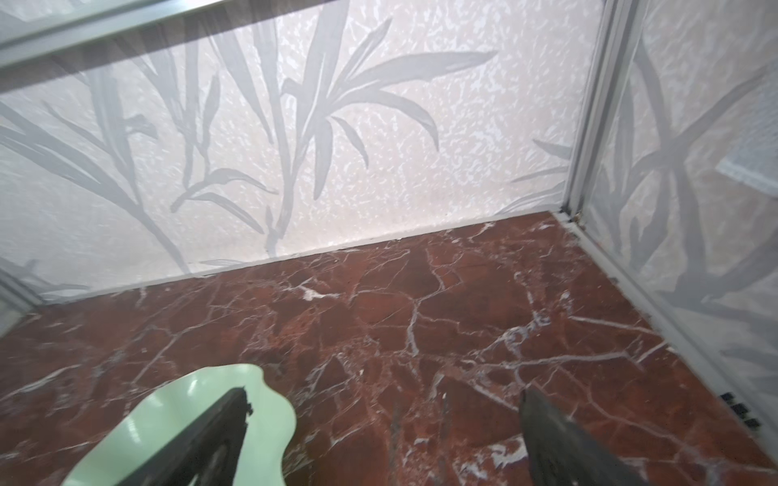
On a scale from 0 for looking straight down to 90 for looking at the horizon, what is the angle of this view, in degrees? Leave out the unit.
52

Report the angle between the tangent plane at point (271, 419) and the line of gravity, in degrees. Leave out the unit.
38

